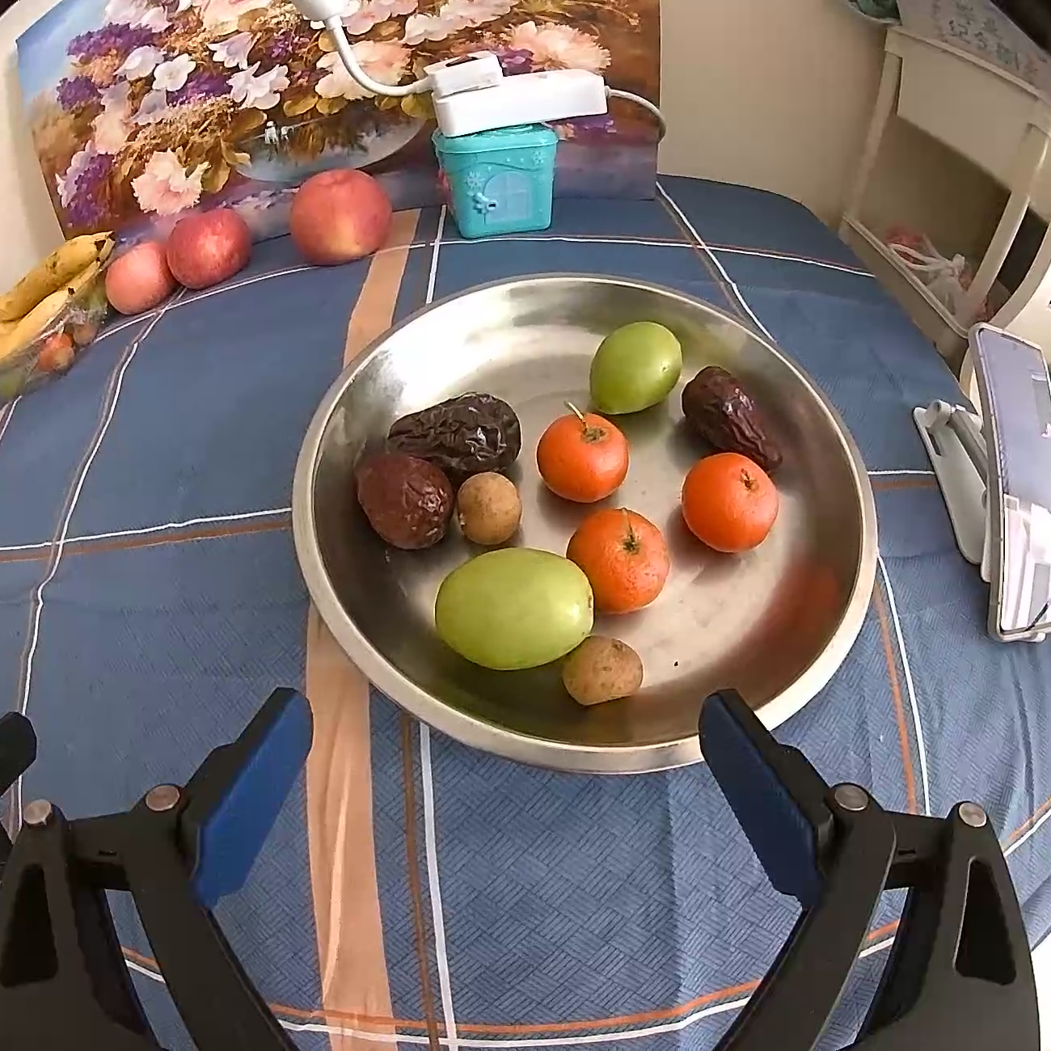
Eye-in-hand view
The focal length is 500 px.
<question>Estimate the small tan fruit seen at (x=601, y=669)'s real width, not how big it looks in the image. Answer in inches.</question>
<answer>Roughly 1 in.</answer>
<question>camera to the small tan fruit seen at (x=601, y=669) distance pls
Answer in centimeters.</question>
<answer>Roughly 15 cm.</answer>
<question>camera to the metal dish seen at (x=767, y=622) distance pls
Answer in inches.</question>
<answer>Roughly 7 in.</answer>
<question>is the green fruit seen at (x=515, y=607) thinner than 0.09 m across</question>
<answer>Yes.</answer>
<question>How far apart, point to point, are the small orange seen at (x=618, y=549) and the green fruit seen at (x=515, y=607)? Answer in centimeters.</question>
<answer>Roughly 4 cm.</answer>
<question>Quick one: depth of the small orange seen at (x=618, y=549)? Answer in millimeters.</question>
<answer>Roughly 156 mm.</answer>
